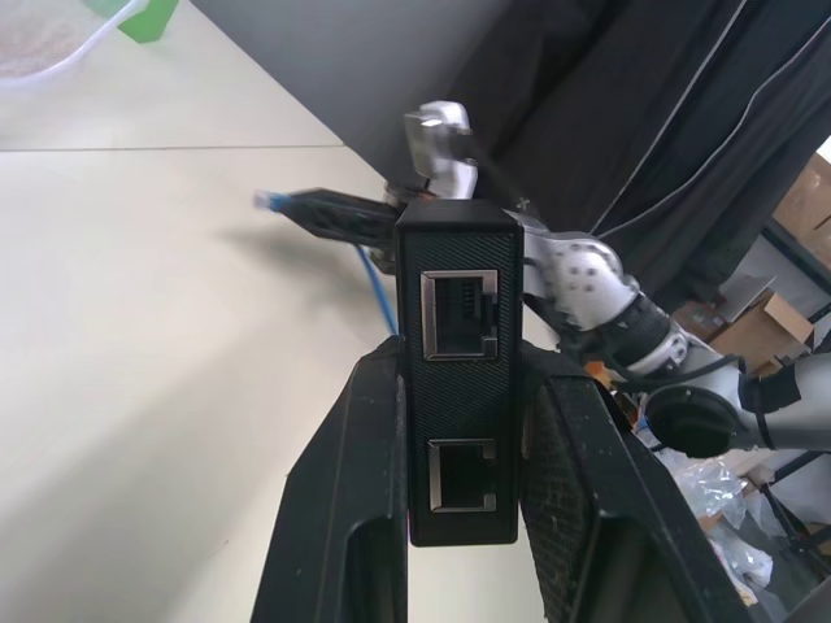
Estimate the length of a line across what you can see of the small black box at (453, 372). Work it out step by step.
Physical span ≈ 1.9 cm
Endpoints: (403, 372), (518, 372)
Span in pixels = 518 - 403 = 115 px
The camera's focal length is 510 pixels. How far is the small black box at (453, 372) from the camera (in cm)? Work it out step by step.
Distance = focal length · physical span / span in pixels = 510 · 1.9 / 115 = 8.4 cm
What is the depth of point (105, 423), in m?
0.194
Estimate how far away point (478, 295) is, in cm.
8.4
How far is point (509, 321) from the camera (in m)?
0.084
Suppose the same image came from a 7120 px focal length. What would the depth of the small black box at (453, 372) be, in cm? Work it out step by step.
Distance = focal length · physical span / span in pixels = 7120 · 1.9 / 115 = 117.6 cm
